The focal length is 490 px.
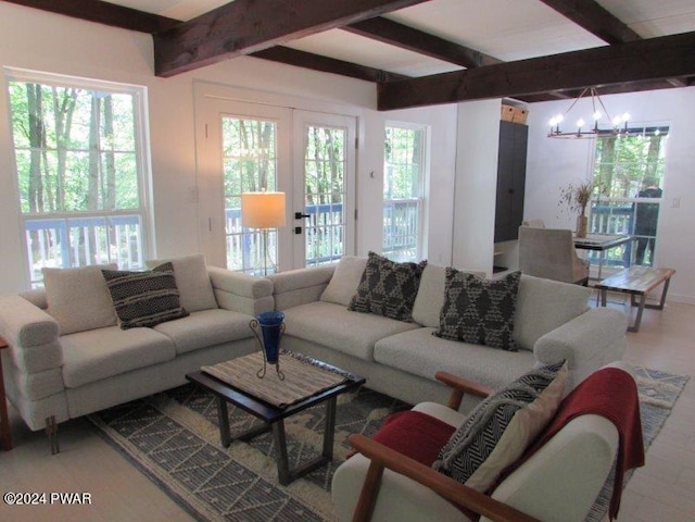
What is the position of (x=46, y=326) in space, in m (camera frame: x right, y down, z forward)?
(-1.48, 0.32, 2.42)

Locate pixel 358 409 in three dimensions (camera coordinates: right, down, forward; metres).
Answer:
(0.07, 0.88, 2.94)

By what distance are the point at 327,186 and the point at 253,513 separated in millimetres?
3453

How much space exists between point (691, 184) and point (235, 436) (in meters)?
5.67

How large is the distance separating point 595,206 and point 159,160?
213 inches

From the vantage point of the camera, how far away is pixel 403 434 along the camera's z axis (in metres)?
1.80

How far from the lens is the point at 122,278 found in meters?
3.11

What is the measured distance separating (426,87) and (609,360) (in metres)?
3.15

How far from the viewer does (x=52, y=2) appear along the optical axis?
10.1 feet

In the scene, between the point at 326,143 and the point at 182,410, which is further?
the point at 326,143

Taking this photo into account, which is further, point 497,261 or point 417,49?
point 497,261

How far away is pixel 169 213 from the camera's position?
12.4 feet

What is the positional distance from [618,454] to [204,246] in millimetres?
3415

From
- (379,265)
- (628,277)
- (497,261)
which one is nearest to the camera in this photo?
(379,265)

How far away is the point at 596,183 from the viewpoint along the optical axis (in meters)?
6.40

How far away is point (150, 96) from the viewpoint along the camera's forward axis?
3.60 m

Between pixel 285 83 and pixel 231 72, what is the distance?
544 millimetres

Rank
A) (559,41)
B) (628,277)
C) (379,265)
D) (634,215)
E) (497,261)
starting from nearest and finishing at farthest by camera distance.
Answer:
(379,265), (559,41), (628,277), (634,215), (497,261)

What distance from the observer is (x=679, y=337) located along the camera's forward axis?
4410 millimetres

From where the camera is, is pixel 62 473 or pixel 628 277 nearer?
pixel 62 473

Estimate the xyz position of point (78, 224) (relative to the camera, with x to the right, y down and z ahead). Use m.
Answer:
(-1.88, -0.25, 3.45)

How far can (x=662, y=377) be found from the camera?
346cm

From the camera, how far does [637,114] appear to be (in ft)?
19.5
